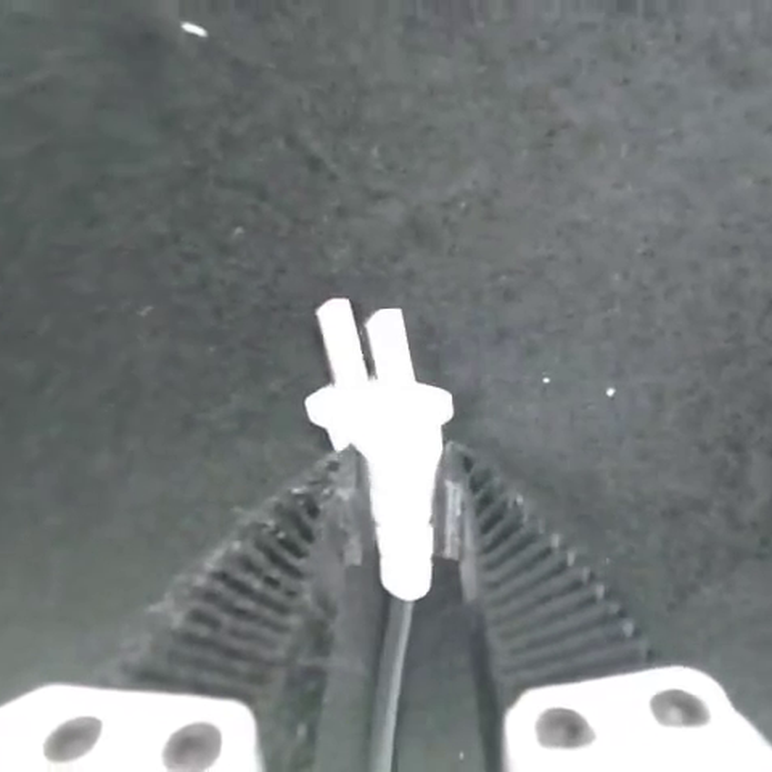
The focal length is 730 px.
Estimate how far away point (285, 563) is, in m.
0.096
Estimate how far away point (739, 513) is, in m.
0.138
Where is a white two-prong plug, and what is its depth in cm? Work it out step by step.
Location: (390, 414)
Endpoints: (333, 299), (432, 526)
Apparent span = √((432 − 333)² + (526 − 299)²) = 248 px
Real span ≈ 4.2 cm
Depth = focal length × real span ÷ apparent span = 730 × 4.2 ÷ 248 = 12.4 cm
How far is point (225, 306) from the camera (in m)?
0.120
